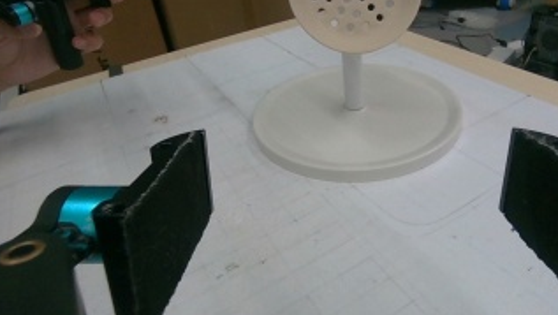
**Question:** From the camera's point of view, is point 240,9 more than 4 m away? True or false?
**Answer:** False.

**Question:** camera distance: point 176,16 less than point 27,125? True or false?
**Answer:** False.

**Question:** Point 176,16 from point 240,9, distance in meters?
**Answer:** 0.33 m.

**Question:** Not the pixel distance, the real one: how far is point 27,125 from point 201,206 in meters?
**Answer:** 0.48 m.

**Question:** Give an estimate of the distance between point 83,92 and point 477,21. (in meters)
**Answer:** 2.46 m.

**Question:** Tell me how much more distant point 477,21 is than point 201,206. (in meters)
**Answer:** 2.20 m.

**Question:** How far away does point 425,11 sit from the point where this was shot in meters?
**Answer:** 2.59 m.

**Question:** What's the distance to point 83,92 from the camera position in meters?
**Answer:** 0.54 m.

